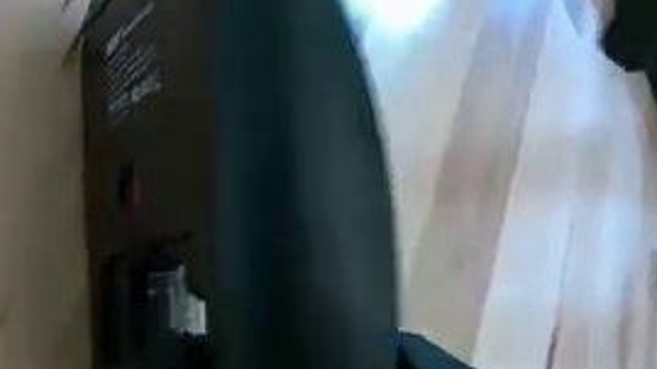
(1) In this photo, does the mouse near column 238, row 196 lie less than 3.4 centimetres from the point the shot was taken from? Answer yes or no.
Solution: No.
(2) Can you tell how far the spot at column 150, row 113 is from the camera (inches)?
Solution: 3.9 inches.
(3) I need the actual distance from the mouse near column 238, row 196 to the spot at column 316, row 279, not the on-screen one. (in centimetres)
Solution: 1.2 centimetres.
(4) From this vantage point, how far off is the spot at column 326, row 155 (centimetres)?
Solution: 8.3 centimetres.
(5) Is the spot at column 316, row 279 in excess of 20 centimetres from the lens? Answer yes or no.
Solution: No.
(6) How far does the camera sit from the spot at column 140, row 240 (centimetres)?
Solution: 9.9 centimetres.
